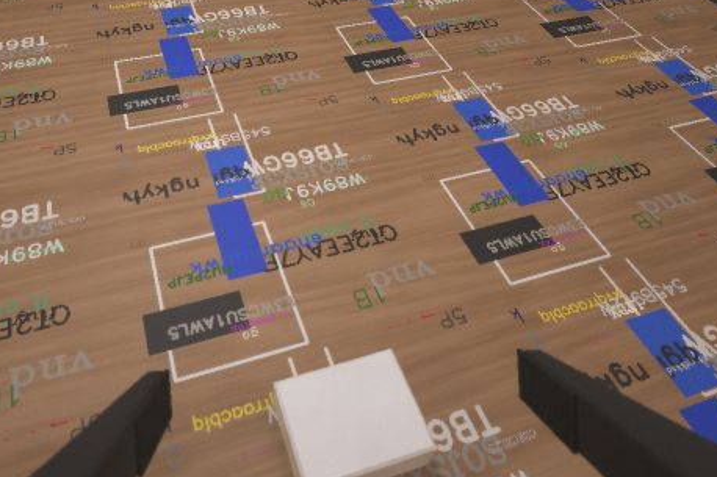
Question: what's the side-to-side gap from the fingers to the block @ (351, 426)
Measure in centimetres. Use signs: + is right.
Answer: +0.6

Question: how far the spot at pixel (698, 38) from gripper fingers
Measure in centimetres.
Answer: 41.7

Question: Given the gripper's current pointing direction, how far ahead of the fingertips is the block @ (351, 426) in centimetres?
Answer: 4.0

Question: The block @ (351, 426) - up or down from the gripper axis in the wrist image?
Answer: down

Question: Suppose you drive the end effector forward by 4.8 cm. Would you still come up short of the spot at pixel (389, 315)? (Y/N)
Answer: Y

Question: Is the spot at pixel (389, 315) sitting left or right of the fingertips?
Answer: right

